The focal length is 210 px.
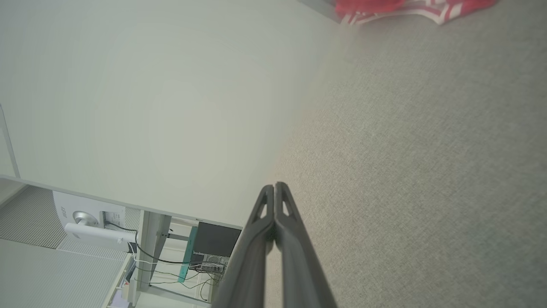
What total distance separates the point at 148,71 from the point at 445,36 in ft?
2.56

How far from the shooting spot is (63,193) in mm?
963

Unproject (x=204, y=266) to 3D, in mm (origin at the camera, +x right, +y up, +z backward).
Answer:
(-492, -690, -1503)

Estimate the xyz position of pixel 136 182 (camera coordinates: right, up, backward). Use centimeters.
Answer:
(-59.5, -5.2, -91.2)

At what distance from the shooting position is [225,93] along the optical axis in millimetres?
735

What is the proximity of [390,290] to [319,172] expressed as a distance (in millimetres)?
158

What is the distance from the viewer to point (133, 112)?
2.448 ft

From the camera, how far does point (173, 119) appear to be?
0.78m

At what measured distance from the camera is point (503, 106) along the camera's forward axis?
0.12 metres

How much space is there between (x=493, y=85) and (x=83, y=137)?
1065 millimetres

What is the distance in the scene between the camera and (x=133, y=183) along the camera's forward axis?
0.91m

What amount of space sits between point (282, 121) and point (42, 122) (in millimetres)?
853

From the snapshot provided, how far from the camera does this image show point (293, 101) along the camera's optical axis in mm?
761

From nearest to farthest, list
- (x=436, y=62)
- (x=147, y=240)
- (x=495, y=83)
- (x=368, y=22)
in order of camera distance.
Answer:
(x=495, y=83) < (x=436, y=62) < (x=368, y=22) < (x=147, y=240)

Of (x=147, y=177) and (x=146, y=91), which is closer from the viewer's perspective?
(x=146, y=91)

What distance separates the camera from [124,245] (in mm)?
1209

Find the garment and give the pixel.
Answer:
(410, 7)

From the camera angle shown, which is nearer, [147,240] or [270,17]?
[270,17]
